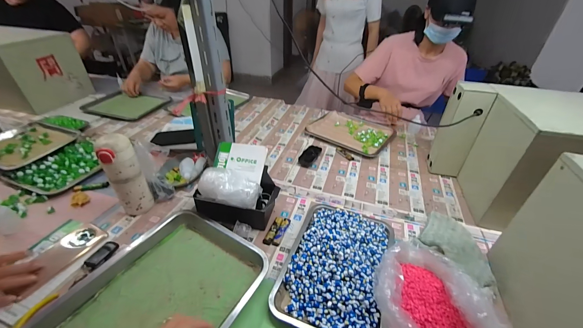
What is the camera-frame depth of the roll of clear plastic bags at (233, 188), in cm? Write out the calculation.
Edge pixels: (199, 180), (260, 194)
Physical span across the view ≈ 15.1 cm
Apparent span = √((260 - 199)² + (194 - 180)²) = 63 px
Focal length ≈ 250 px
Depth = focal length × physical span / apparent span = 250 × 15.1 / 63 = 59.9 cm
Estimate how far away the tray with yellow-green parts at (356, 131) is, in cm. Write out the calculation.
Edge pixels: (310, 123), (386, 145)
Physical span across the view ≈ 32.4 cm
Apparent span = √((386 - 310)² + (145 - 123)²) = 79 px
Depth = focal length × physical span / apparent span = 250 × 32.4 / 79 = 102.5 cm
